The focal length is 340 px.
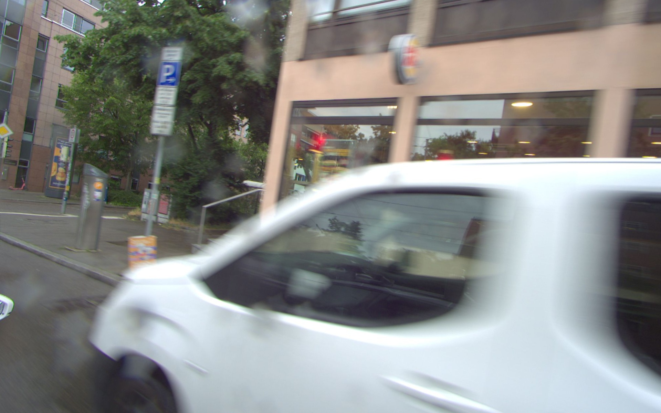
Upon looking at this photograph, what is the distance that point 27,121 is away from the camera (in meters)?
30.5

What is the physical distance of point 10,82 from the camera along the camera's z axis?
26.4 metres

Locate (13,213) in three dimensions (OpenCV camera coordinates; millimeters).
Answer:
(-11808, -88, 12587)

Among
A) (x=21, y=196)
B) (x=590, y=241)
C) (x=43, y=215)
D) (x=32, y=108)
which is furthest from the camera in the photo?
(x=32, y=108)

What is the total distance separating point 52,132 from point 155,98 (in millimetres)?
31560

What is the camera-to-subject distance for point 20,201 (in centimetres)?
1926

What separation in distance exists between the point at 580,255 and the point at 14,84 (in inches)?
1475

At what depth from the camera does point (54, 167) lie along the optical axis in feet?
78.0

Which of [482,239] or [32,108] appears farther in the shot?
[32,108]

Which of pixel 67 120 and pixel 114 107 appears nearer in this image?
pixel 114 107

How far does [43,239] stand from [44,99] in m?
28.3

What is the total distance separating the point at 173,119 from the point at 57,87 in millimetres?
32209

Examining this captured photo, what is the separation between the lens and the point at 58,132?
934 inches

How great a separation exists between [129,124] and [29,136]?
1050 centimetres

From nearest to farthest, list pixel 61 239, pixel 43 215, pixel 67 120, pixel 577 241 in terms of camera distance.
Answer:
1. pixel 577 241
2. pixel 61 239
3. pixel 43 215
4. pixel 67 120

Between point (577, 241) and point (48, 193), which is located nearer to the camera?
point (577, 241)

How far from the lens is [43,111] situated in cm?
2829

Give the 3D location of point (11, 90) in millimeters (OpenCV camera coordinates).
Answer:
(-25010, -9428, 26495)

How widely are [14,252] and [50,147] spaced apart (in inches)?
1150

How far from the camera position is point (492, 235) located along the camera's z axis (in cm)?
113

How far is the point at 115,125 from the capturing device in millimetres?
24174

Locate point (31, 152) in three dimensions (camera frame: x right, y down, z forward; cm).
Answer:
(-2493, -501, 2817)

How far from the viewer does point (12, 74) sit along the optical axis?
2643 cm
